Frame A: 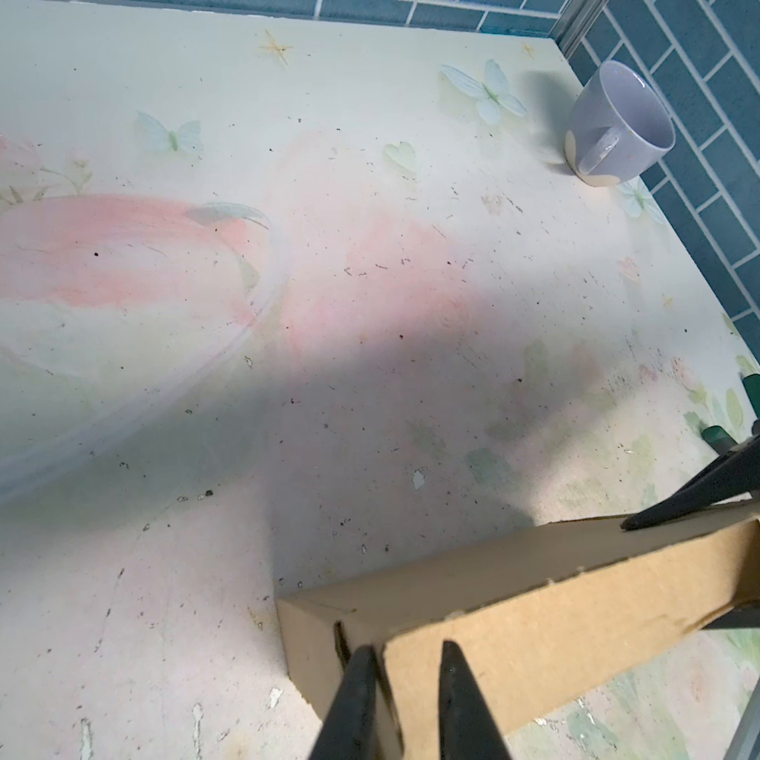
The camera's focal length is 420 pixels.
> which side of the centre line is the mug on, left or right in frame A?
right
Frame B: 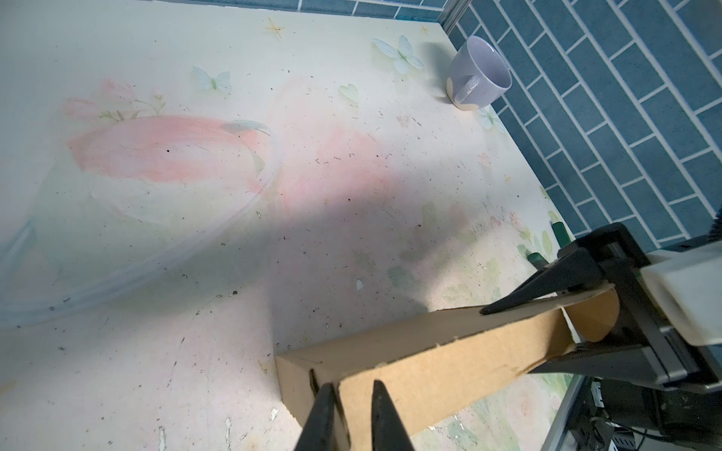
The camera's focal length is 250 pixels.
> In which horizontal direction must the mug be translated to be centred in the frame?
left
